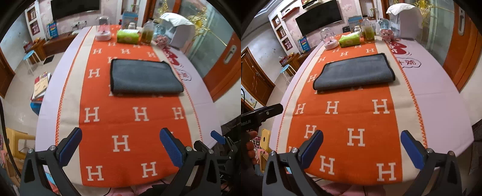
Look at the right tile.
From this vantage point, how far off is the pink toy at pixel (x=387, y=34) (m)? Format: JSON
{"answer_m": 0.468}
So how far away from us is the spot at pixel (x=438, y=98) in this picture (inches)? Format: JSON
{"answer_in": 9.3}
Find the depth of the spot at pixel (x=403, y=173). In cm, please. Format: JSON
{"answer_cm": 15.3}
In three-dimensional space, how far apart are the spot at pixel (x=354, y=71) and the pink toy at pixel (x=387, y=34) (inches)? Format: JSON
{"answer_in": 15.7}
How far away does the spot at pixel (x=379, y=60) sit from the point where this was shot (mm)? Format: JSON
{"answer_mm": 361}
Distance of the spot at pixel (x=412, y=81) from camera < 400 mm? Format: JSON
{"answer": true}
